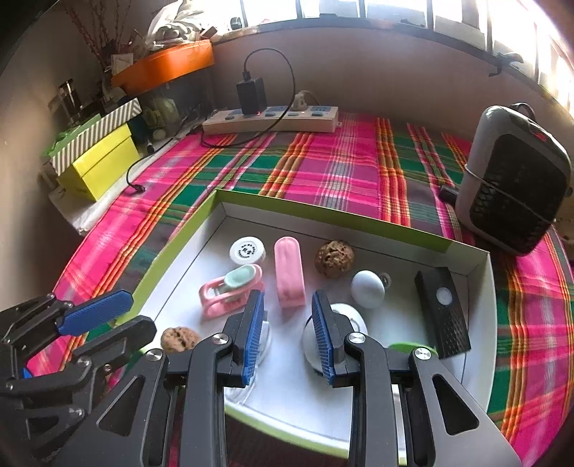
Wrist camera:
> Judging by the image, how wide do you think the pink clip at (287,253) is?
1.7 cm.
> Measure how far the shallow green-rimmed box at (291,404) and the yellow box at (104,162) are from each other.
47.6 cm.
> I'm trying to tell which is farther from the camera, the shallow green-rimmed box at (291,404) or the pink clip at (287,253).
The pink clip.
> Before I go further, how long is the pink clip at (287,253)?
4.9 cm.
